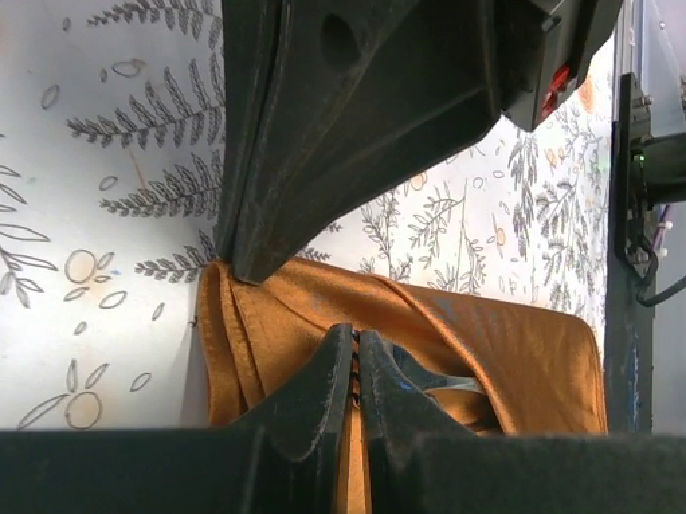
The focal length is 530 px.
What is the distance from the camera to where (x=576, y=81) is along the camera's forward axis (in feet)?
0.397

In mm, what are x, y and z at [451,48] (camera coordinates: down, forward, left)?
(-44, 111, -23)

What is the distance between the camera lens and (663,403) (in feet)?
1.613

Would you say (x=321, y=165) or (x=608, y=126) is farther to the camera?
(x=608, y=126)

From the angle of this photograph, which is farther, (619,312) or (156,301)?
(619,312)

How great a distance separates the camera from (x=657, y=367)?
488 mm

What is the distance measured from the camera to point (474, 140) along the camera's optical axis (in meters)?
0.138

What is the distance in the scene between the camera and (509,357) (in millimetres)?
254

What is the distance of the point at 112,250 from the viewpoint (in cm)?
13.3

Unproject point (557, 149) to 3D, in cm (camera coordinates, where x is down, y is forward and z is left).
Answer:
(-7.3, 35.5, -14.6)

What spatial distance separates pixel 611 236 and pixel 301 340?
1.180 feet

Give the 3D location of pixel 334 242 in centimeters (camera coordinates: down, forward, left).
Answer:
(-0.5, 19.0, 0.3)

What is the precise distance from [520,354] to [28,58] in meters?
0.233

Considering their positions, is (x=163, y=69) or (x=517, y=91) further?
(x=163, y=69)

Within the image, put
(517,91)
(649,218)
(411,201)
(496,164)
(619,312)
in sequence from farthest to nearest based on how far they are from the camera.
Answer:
(649,218)
(619,312)
(496,164)
(411,201)
(517,91)

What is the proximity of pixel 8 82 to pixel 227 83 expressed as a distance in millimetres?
51

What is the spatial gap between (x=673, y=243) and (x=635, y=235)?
0.592ft

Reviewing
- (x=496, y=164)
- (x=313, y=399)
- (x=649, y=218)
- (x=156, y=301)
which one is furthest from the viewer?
(x=649, y=218)

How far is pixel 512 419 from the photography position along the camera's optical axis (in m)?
0.230

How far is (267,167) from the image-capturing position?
0.382 ft

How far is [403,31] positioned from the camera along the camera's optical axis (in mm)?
106

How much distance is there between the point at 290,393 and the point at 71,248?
6.9 cm

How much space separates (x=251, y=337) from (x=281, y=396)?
2.23 inches
